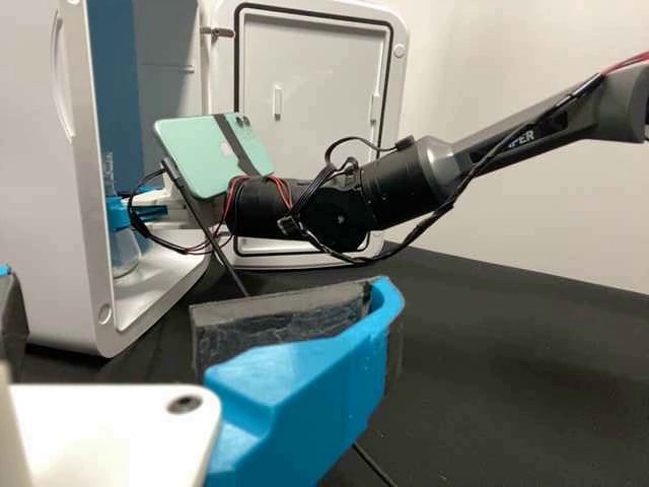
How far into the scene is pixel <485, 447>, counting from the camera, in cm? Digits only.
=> 38.0
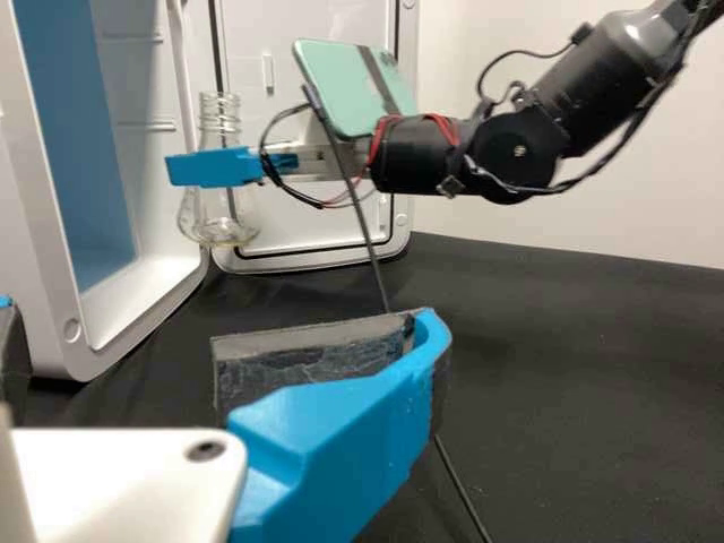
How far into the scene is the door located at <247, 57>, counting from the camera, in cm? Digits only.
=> 56.3
